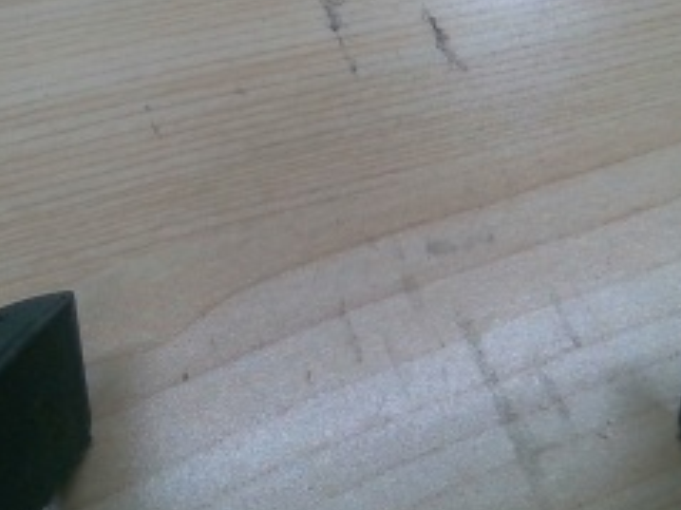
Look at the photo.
Input: farther from camera: the point at <52, 471> or the point at <260, 27>?
Output: point at <260, 27>
Input: Out of the point at <528, 485> and the point at <47, 101>, which one is the farther away?
Output: point at <47, 101>
Input: Give me the range from the camera to the point at <360, 505>. Use meters. Number only.
Output: 0.090
Input: Along the viewing direction, how far away is the point at <223, 272> in meters? Number only.
Output: 0.108
Input: Could you work out the distance between the point at <260, 27> and the point at <223, 272> in meters? Number only.
Output: 0.060
Input: how far away is the point at <178, 38> from the camera in this shot
Use meters. Number only.
Output: 0.135
Input: Estimate the distance that separates the point at <52, 471> and the point at <178, 38>. Use meters. Number only.
Output: 0.096
